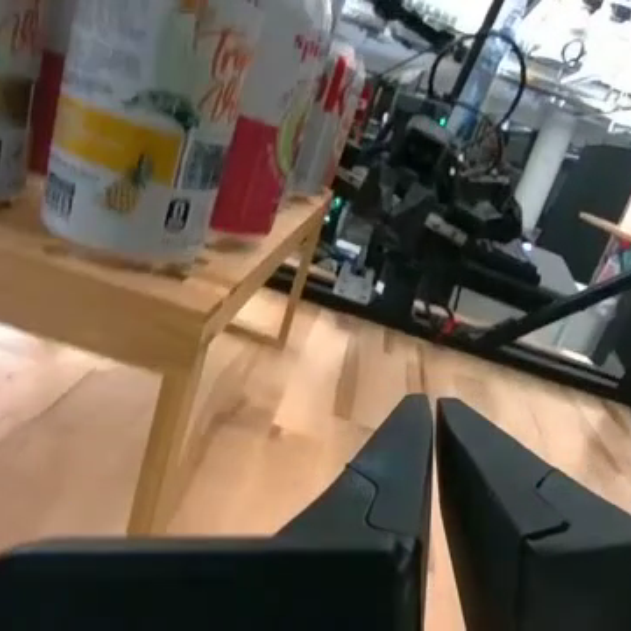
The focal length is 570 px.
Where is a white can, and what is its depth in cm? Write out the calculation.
Position in the image: (344, 76)
Edge pixels: (308, 194), (352, 49)
Size in pixels = √((352 − 308)² + (194 − 49)²) = 152 px
Physical size ≈ 10.8 cm
Distance = focal length × physical size / size in pixels = 570 × 10.8 / 152 = 40.5 cm
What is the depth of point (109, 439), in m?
0.377
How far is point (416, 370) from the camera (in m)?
0.644
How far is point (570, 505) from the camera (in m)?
0.064
